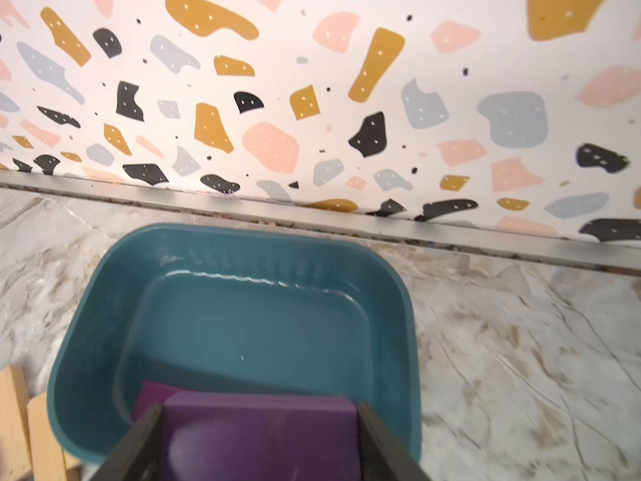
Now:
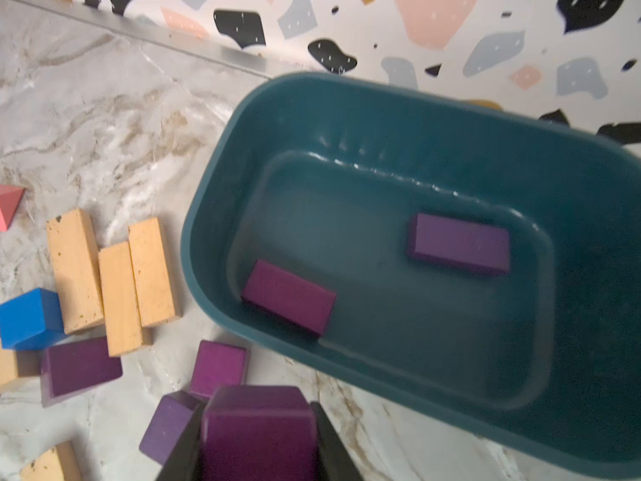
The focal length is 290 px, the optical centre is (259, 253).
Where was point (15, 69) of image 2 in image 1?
out of view
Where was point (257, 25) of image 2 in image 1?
[158, 170]
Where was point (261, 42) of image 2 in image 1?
[165, 180]
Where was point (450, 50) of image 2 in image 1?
[298, 173]
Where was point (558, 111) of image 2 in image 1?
[390, 200]
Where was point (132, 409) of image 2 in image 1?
out of view
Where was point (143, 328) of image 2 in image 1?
[67, 470]
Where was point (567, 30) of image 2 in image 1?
[365, 156]
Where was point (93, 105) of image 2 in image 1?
[25, 263]
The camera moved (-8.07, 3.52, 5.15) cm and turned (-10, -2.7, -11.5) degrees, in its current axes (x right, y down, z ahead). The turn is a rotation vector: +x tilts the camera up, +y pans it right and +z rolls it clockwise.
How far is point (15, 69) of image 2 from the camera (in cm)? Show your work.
Same point in image 1: out of view, so can't triangulate
Depth by eye ≈ 30.6 cm
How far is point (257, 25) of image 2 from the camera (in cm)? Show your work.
Same point in image 1: (158, 170)
Lens distortion: small, but non-square pixels can throw off triangulation
Depth by eye ≈ 29.0 cm
